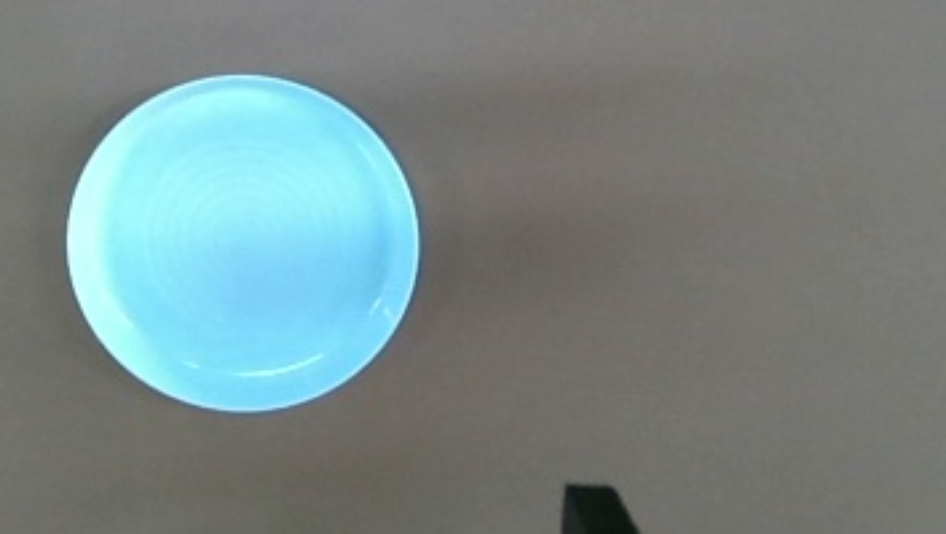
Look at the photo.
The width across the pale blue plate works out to 18 cm.
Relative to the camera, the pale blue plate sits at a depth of 55 cm.
